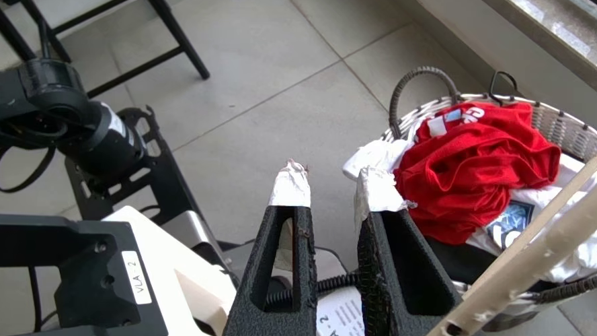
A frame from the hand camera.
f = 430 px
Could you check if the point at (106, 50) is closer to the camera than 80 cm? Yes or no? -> No
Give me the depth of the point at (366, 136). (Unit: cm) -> 114.9 cm
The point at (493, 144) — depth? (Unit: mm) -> 575 mm
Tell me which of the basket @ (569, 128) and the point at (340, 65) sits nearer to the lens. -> The basket @ (569, 128)
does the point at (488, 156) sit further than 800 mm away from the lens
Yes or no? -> No
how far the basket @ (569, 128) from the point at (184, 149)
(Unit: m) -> 0.947 m
